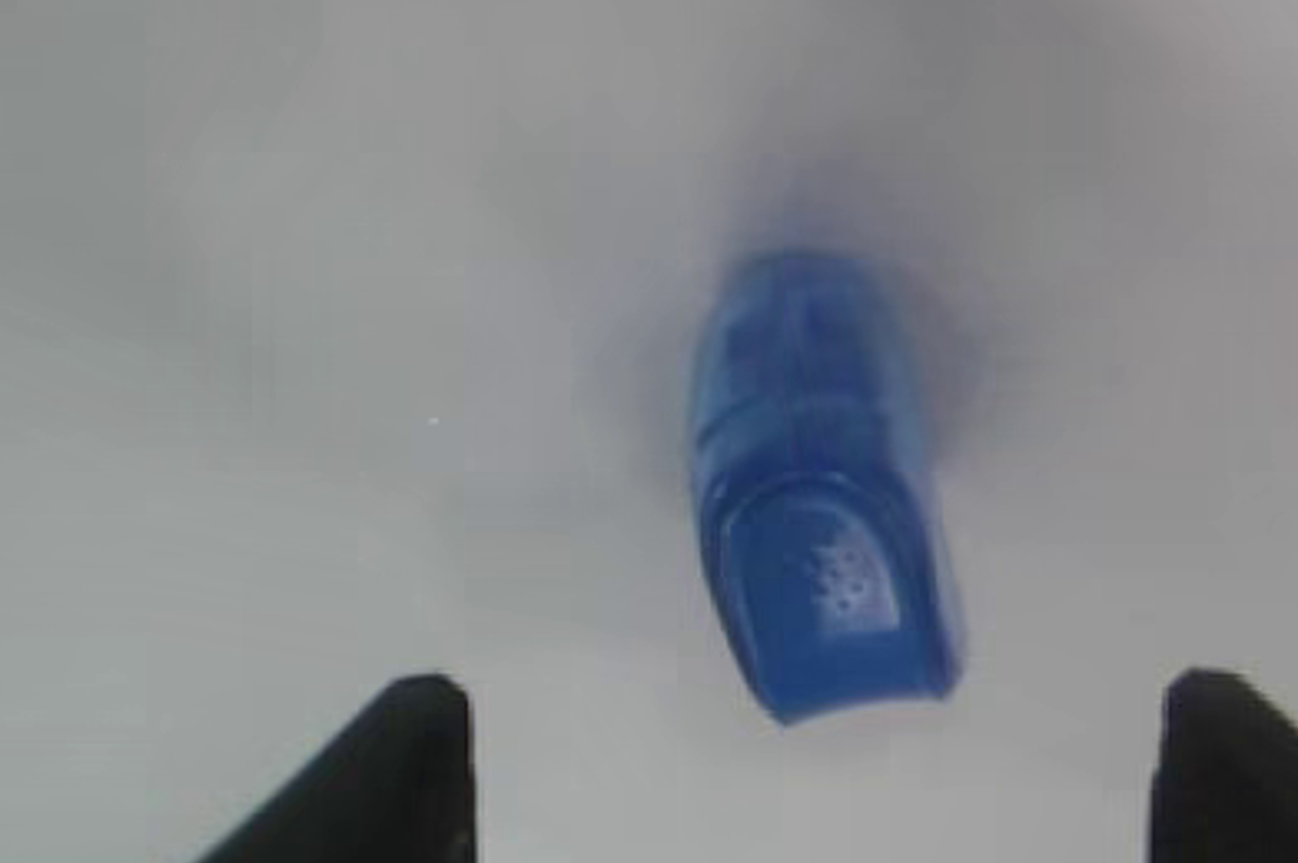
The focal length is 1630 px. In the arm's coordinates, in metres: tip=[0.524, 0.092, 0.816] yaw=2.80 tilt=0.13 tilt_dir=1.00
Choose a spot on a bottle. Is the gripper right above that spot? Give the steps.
Bottle: at (818, 526)
Spot straight below the gripper: (819, 669)
Error right in the picture ~ -0.001 m
Error up in the picture ~ 0.014 m
Picture right, in the arm's axes = (cos(yaw), sin(yaw)) = (cos(2.80), sin(2.80)) = (-0.942, 0.335)
Picture up, in the arm's axes = (-sin(yaw), cos(yaw)) = (-0.335, -0.942)
Move = error right * picture right + error up * picture up = -0.001 * (-0.942, 0.335) + 0.014 * (-0.335, -0.942) = (-0.004, -0.014) m
Target = tip + move = (0.524, 0.092) + (-0.004, -0.014) = (0.520, 0.078) m
Length of the move = sqrt((-0.004)**2 + (-0.014)**2) = 0.015 m
Lined up (within 0.02 m)? 0.015 < 0.02, so yes
